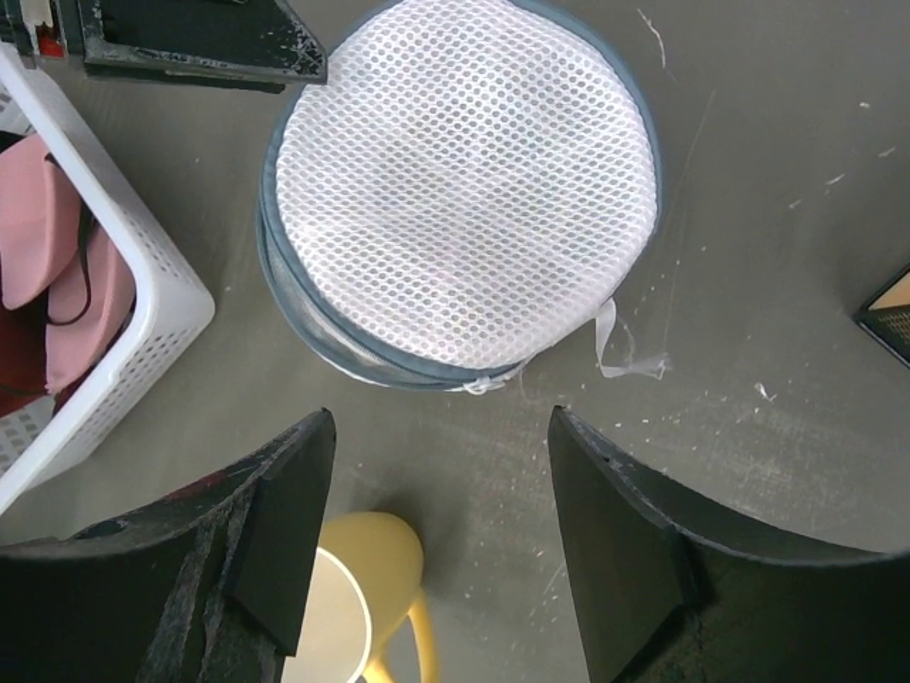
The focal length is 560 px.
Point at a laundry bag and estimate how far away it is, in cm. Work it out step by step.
Location: (459, 199)
Edges: (260, 196), (659, 196)
Size in pixels = 659 - 260 = 399 px
True size ≈ 16.2 cm
Distance from the camera = focal length * true size / size in pixels = 560 * 16.2 / 399 = 22.7 cm
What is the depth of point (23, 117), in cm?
48.2
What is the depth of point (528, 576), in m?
0.353
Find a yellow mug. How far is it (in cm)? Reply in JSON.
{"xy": [367, 569], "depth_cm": 29.2}
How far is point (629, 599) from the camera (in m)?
0.086
